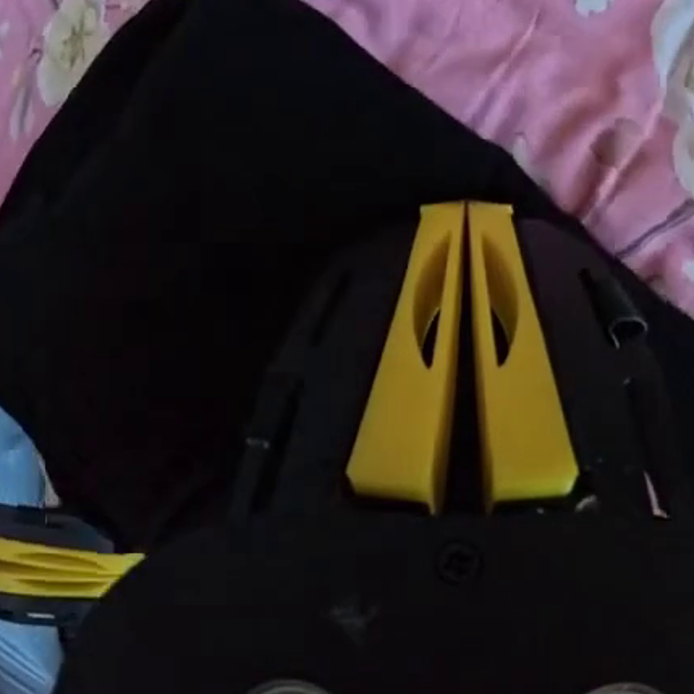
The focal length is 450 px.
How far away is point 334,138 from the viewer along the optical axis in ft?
0.488

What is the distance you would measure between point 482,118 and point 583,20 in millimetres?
67

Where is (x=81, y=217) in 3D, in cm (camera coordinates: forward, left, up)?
(19.1, 12.5, 5.0)

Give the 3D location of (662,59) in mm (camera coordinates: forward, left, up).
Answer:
(129, -130, 115)

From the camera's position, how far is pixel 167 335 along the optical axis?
182 mm

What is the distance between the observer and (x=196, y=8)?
0.161 meters

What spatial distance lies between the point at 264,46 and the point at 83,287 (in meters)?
0.132

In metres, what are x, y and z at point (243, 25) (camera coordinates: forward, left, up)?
(0.155, 0.050, 0.126)

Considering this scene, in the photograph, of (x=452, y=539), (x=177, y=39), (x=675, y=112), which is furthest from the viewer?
(x=177, y=39)

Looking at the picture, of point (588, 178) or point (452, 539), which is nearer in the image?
point (452, 539)

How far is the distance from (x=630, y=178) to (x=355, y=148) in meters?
0.107

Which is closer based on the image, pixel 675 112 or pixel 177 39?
pixel 675 112

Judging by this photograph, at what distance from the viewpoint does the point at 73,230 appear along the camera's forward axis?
0.635 feet

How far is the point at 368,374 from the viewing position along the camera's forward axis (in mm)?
80

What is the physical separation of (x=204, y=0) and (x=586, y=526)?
22.5 cm

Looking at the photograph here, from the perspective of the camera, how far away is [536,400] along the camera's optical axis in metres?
0.070

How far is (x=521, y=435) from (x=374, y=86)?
0.133 meters

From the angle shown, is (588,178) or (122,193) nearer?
(588,178)

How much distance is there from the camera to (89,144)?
0.189m

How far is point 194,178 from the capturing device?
0.168m

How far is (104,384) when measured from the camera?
0.198 m

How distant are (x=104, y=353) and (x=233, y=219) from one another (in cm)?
8.9

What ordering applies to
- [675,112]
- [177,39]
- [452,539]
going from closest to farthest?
1. [452,539]
2. [675,112]
3. [177,39]
